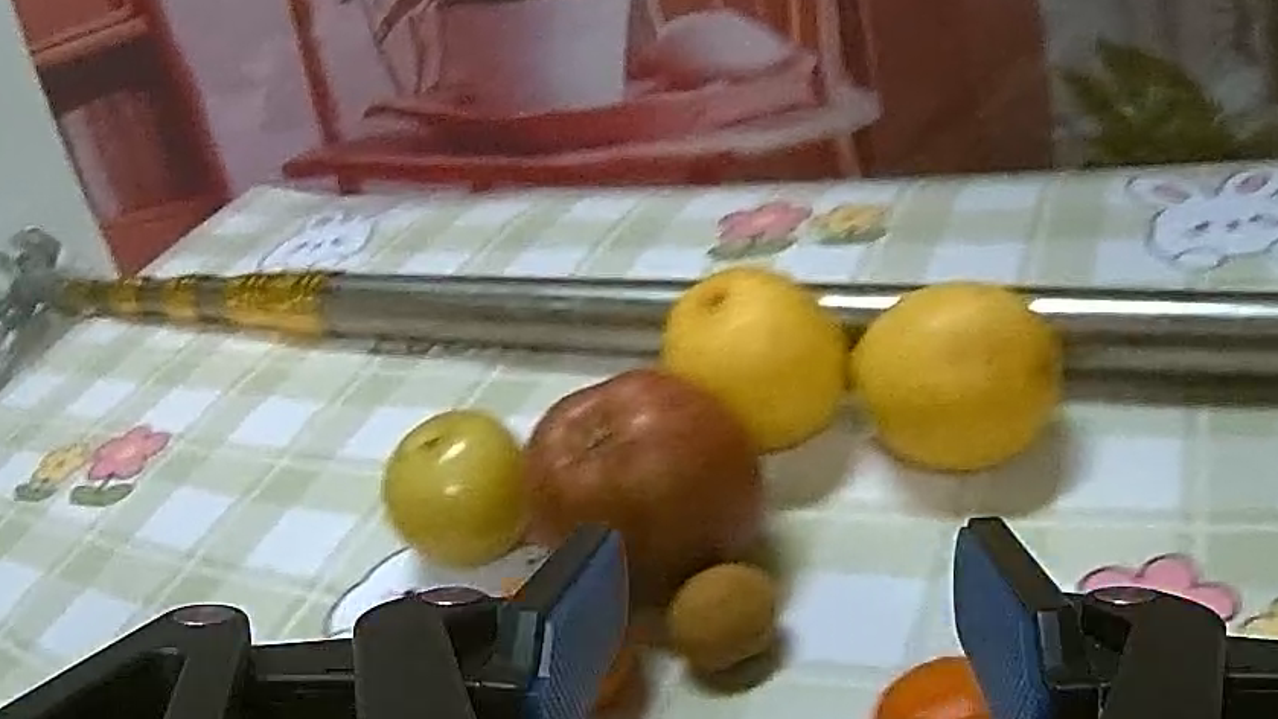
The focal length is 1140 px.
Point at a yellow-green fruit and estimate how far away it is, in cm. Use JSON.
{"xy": [457, 488], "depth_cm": 32.3}
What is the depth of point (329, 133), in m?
0.836
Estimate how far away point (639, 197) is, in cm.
57.4
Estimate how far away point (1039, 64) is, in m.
0.692
